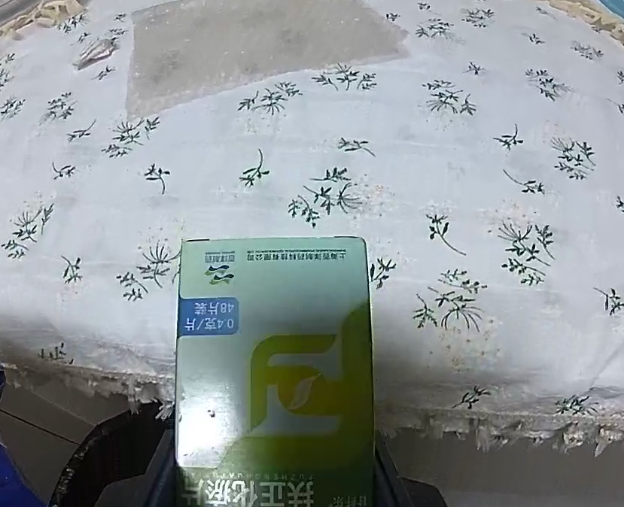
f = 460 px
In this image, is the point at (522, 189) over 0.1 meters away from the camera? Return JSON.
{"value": true}

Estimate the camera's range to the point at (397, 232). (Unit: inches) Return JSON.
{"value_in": 10.0}

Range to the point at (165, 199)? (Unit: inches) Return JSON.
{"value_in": 10.9}

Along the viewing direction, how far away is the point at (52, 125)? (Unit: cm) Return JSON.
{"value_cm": 33.6}

